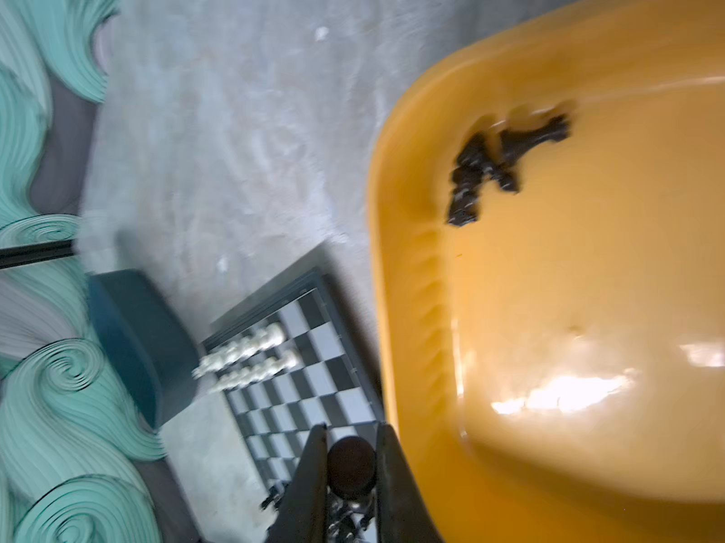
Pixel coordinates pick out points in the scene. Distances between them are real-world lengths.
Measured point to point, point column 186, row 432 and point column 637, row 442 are 65.8 centimetres apart.
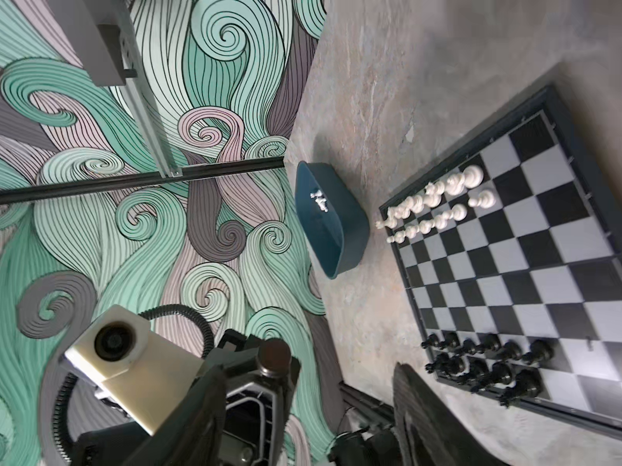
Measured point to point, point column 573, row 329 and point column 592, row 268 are 5.1 centimetres apart.
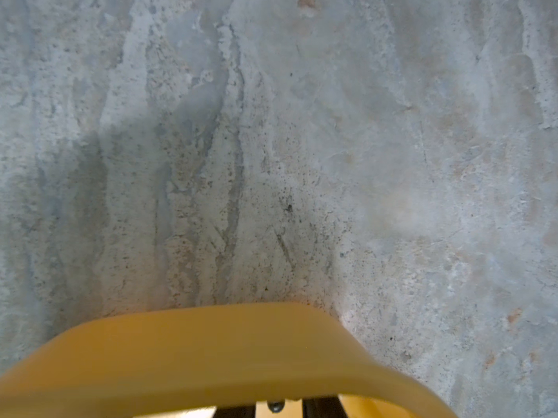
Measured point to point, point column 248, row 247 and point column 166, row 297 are 4.1 centimetres apart.
